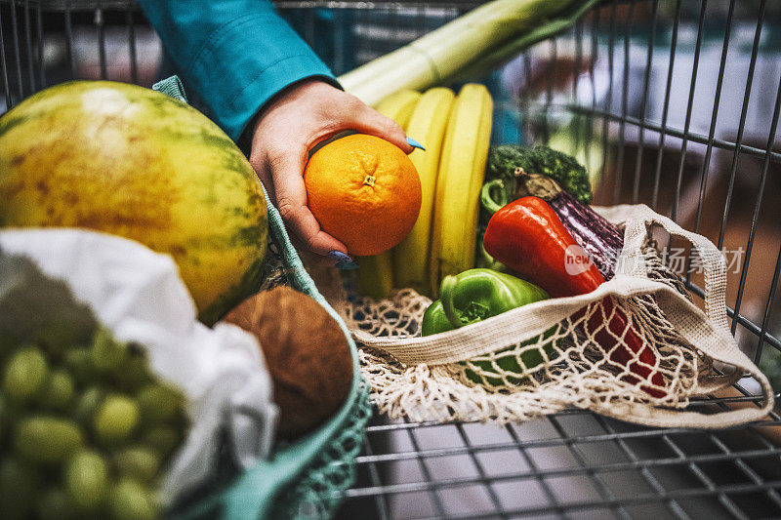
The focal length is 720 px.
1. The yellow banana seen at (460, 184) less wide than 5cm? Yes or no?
yes
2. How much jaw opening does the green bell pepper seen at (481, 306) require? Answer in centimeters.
I'd say 8.4cm.
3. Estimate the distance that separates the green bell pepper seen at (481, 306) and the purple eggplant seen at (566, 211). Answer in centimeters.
Somewhere around 12.4cm.
